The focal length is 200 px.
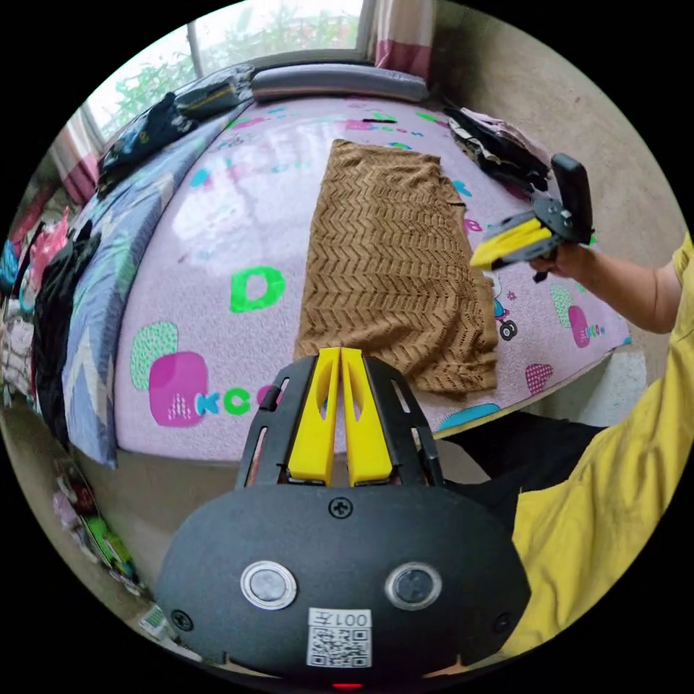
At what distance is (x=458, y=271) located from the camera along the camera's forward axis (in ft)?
1.00

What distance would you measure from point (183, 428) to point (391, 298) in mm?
402

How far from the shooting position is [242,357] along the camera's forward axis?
0.936 feet

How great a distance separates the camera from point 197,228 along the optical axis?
1.106ft

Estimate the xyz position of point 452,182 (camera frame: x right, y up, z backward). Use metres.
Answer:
(0.280, 0.472, -0.396)

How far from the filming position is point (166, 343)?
11.19 inches

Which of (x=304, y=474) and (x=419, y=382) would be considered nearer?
(x=304, y=474)

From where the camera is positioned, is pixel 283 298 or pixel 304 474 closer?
pixel 304 474

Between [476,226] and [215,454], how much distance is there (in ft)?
2.26

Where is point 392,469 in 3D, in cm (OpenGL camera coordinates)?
(1.5, -4.1, -6.5)

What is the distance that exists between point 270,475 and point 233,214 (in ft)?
1.66

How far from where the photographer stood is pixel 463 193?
38.9 cm

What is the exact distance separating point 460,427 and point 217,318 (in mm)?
427

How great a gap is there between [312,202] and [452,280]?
31.7cm

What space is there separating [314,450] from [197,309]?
36.6cm

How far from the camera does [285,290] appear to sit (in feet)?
1.01

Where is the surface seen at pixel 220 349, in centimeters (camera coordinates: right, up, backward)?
(-20.7, 0.8, -28.6)

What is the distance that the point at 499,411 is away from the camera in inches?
11.04

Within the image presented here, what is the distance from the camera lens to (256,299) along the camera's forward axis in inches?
11.95

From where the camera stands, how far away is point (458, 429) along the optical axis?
0.27 metres
